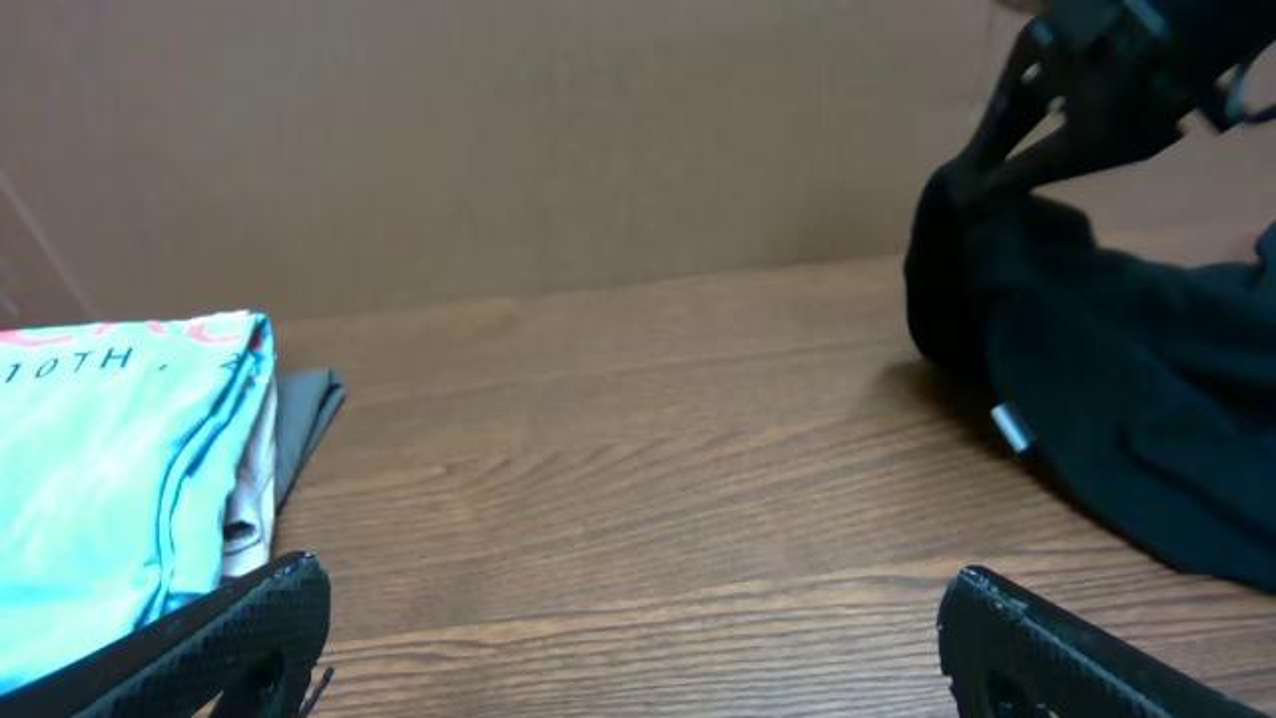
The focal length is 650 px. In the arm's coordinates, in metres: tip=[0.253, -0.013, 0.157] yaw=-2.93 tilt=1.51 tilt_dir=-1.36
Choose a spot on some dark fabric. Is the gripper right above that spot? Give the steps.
Dark fabric: at (1119, 342)
Where the gripper would land: below the picture
Error right in the picture ≈ 0.264 m
Error up in the picture ≈ 0.253 m
Picture right, in the arm's axes = (cos(yaw), sin(yaw)) = (cos(-2.93), sin(-2.93)) = (-0.978, -0.210)
Picture up, in the arm's axes = (-sin(yaw), cos(yaw)) = (0.210, -0.978)
Move = error right × picture right + error up × picture up = 0.264 × (-0.978, -0.210) + 0.253 × (0.210, -0.978) = (-0.205, -0.303) m
Target = tip + move = (0.253, -0.013) + (-0.205, -0.303) = (0.048, -0.316) m
Distance to move = √((-0.205)² + (-0.303)²) = 0.366 m
Lined up (within 0.02 m)? 0.366 ≥ 0.02, so no
